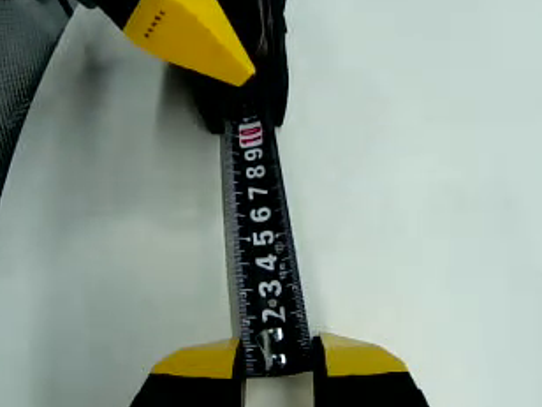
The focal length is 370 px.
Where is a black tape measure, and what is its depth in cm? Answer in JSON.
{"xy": [266, 289], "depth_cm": 12.5}
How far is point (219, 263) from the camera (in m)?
0.145
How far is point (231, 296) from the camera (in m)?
0.137
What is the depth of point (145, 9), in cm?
12.1
